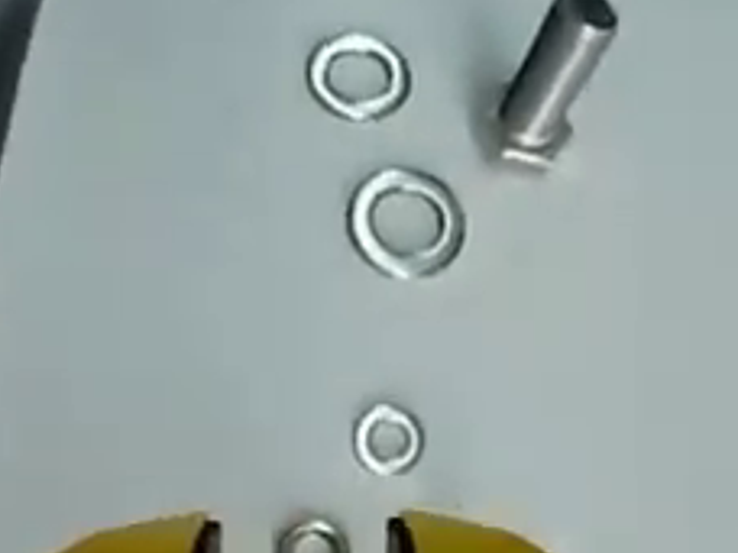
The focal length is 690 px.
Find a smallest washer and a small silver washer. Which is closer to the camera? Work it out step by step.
Smallest washer: pixel (386, 418), depth ≈ 18.1 cm
Small silver washer: pixel (357, 46), depth ≈ 23.7 cm
Compare the depths: 18.1 < 23.7
Answer: smallest washer
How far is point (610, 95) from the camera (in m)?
0.232
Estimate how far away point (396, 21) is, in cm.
24.4
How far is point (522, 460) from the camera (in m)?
0.175
